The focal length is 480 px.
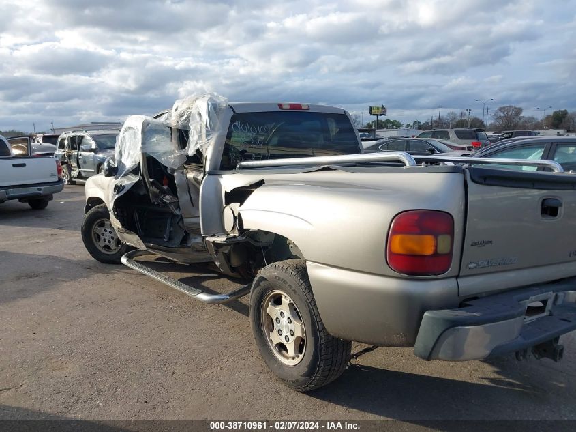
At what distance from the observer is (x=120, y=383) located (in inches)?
133

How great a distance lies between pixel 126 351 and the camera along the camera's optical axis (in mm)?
3867

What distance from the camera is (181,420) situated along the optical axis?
9.71ft

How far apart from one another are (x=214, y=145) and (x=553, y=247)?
2.77 meters

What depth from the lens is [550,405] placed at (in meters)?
3.08

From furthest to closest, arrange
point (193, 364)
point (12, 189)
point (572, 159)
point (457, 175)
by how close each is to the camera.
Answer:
point (12, 189) > point (572, 159) > point (193, 364) > point (457, 175)

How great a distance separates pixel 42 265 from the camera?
6531mm

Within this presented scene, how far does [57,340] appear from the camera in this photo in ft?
13.5

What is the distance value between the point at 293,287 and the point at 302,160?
0.91 meters

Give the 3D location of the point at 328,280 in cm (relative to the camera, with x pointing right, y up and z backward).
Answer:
(24, -37, -277)

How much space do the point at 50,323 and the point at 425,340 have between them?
11.7ft

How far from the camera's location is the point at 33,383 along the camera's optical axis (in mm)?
3422

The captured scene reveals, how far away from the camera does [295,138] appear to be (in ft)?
15.7

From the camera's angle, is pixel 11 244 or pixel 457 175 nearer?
pixel 457 175

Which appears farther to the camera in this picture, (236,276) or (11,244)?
(11,244)

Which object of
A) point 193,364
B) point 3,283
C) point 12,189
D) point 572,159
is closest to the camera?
point 193,364

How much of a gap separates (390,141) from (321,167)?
13677mm

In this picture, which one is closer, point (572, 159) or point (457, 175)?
point (457, 175)

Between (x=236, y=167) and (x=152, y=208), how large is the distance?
1.66 metres

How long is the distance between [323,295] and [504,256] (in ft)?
3.47

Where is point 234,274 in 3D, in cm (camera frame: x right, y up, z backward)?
(-49, -54, -438)

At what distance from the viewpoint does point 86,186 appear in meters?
6.60

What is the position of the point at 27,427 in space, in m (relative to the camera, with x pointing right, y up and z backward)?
(-1.59, -1.29, -2.90)
